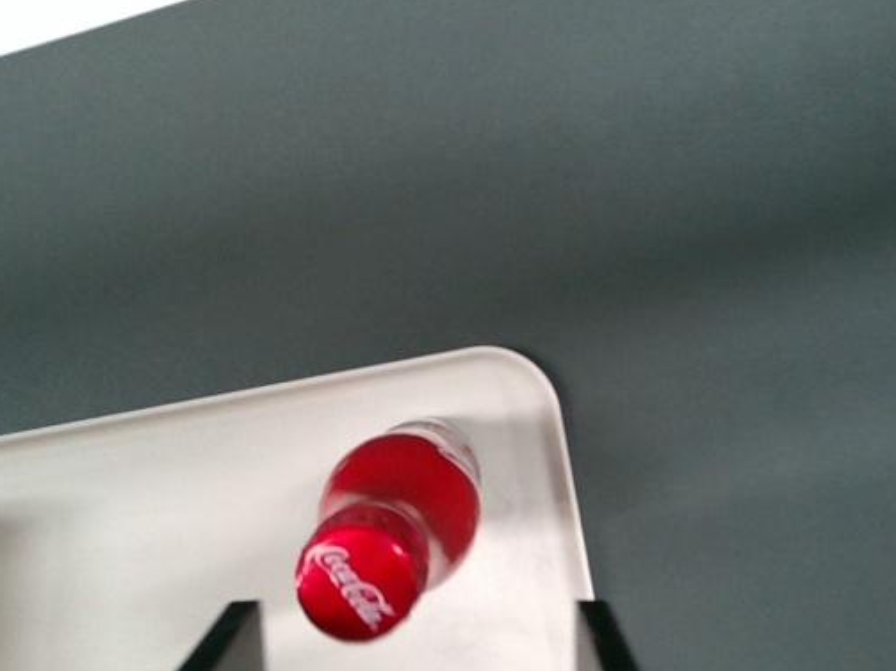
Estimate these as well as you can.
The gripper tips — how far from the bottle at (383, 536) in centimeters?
about 2.1 cm
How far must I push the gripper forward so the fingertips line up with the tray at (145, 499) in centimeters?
about 17.4 cm
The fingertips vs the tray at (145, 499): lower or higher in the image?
lower
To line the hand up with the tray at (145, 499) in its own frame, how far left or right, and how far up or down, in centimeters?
left 14.1 cm, down 2.2 cm
